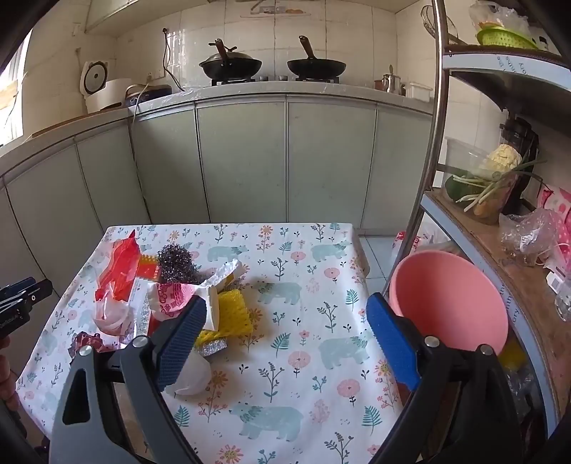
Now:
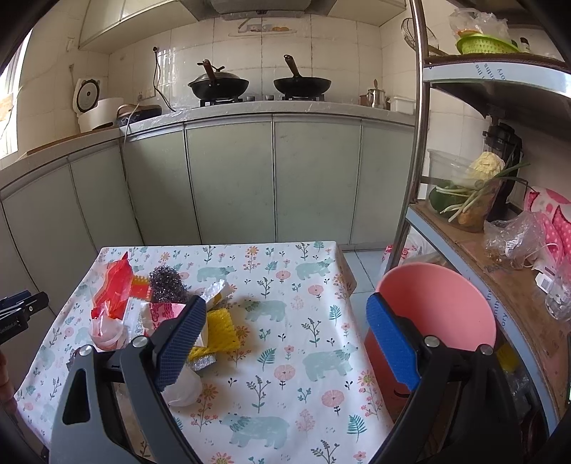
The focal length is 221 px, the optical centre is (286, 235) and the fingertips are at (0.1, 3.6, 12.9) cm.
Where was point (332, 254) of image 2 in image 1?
[348, 237]
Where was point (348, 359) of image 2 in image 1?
[365, 347]
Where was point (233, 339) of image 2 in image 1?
[245, 323]
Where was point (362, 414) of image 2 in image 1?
[377, 405]
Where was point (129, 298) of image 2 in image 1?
[136, 278]
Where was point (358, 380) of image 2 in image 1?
[375, 369]
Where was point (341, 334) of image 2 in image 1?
[358, 320]
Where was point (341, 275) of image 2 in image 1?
[357, 258]
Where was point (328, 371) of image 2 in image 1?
[344, 359]
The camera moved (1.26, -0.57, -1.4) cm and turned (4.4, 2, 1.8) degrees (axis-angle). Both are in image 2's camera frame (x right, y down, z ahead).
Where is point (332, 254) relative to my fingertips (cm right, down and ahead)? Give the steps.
Same point in image 1: (348, 237)
Lens distortion: small
With the camera's turn undone = (348, 237) rotated by (-4.4, -2, -1.8) degrees = (340, 252)
Disparity in x = 340 - 332 = 8 px, too small to triangulate
Estimated depth ≈ 37.7 cm
Right of the camera ≈ 8.0 cm
Down from the camera ≈ 3.3 cm
Offset = (right, down, depth) - fingertips = (8.0, 3.3, 37.7) - (0.1, 3.6, 12.9) = (7.9, -0.3, 24.8) cm
Between the fingers? no
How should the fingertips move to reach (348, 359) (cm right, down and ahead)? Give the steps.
Same point in image 1: (365, 347)
Lens distortion: too large to triangulate
Estimated depth ≈ 21.2 cm
Right of the camera ≈ 7.0 cm
Down from the camera ≈ 13.9 cm
Offset = (right, down, depth) - fingertips = (7.0, 13.9, 21.2) - (0.1, 3.6, 12.9) = (6.9, 10.3, 8.3) cm
Between the fingers? no
